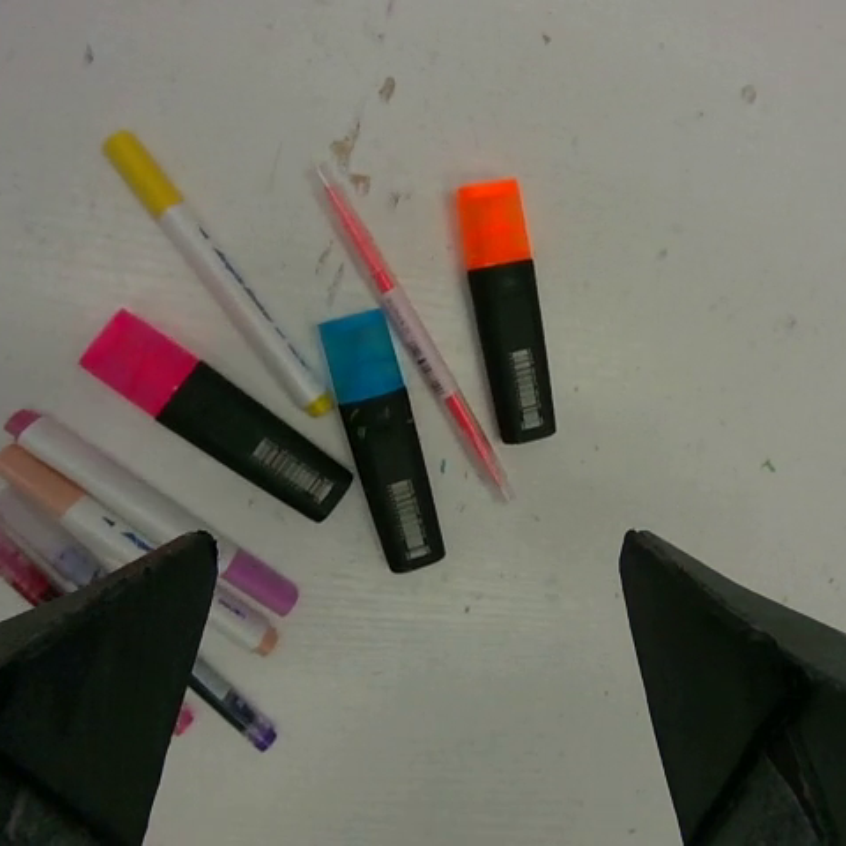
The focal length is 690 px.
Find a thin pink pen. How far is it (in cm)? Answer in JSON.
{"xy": [404, 318], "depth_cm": 27.3}
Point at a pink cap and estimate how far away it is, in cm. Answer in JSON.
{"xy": [129, 356], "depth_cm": 23.9}
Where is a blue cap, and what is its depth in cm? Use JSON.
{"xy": [356, 342], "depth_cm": 25.8}
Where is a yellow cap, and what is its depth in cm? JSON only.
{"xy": [129, 157], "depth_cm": 24.1}
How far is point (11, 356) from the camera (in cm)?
24.3
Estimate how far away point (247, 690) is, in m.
0.28
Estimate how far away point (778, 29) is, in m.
0.30
